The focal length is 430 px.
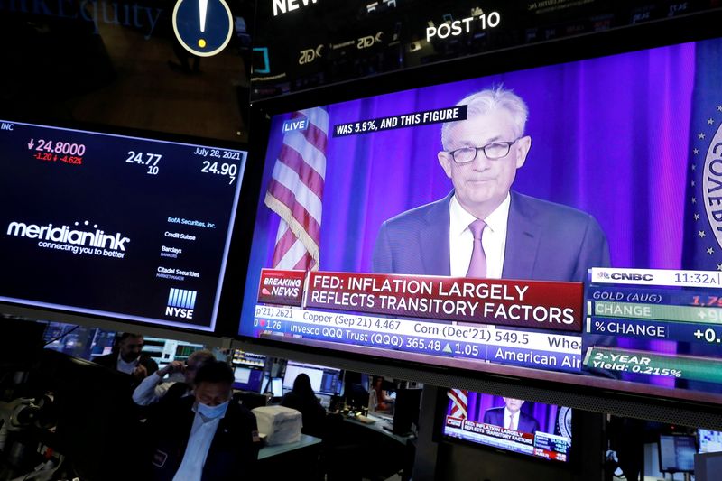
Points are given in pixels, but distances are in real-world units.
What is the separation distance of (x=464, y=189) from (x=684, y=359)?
78 cm

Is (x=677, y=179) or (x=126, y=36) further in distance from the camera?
(x=126, y=36)

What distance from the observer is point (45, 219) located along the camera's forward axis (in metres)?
1.98

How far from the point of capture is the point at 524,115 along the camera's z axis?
57.7 inches

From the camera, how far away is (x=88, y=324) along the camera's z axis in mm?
1886

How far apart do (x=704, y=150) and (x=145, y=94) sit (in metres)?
3.72

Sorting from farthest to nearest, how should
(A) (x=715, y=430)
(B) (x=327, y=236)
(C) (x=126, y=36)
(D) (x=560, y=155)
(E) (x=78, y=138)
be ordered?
(C) (x=126, y=36) > (E) (x=78, y=138) > (B) (x=327, y=236) > (D) (x=560, y=155) > (A) (x=715, y=430)

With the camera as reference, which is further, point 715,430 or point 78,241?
point 78,241

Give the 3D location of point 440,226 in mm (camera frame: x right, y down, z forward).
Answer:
(281, -51, 1522)

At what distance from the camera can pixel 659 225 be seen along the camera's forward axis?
46.2 inches

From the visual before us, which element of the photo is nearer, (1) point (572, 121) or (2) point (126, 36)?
(1) point (572, 121)

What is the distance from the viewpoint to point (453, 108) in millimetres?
1605

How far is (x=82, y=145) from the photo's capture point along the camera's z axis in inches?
80.9

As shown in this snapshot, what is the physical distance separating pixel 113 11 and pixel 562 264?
319 cm

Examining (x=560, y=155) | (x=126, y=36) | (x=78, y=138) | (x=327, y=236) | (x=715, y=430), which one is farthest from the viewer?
(x=126, y=36)

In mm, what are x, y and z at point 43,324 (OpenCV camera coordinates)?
(-1676, 444, 2285)

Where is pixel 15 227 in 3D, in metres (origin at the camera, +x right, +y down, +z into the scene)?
(-1.58, -0.06, 1.98)

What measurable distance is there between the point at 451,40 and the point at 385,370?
118cm

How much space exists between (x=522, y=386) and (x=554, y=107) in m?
0.89

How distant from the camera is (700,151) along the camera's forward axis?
117 centimetres

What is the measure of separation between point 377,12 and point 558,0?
2.05ft

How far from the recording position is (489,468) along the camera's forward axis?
1.45m

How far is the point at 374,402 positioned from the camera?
5344 mm
